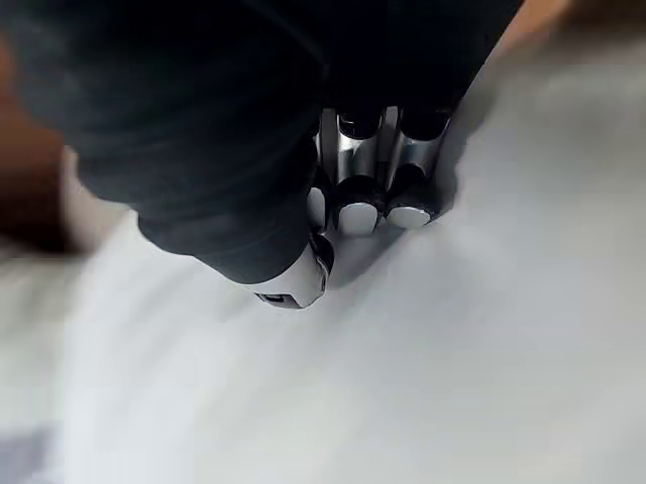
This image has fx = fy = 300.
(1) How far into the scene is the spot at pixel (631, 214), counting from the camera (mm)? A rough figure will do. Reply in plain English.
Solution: I'd estimate 75 mm.
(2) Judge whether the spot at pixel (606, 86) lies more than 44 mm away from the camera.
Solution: yes
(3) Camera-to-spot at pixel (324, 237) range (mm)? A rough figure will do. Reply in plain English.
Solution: It's roughly 115 mm from the lens.
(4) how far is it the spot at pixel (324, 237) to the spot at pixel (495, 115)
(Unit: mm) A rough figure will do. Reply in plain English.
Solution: About 69 mm.
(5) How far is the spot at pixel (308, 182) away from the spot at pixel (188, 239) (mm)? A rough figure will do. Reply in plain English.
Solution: Approximately 30 mm.
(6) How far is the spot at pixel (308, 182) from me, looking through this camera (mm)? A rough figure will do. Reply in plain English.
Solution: 72 mm.
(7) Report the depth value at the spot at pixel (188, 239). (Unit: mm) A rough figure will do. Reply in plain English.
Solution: Close to 60 mm.
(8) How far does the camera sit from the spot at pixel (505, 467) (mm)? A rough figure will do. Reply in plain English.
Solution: 77 mm.
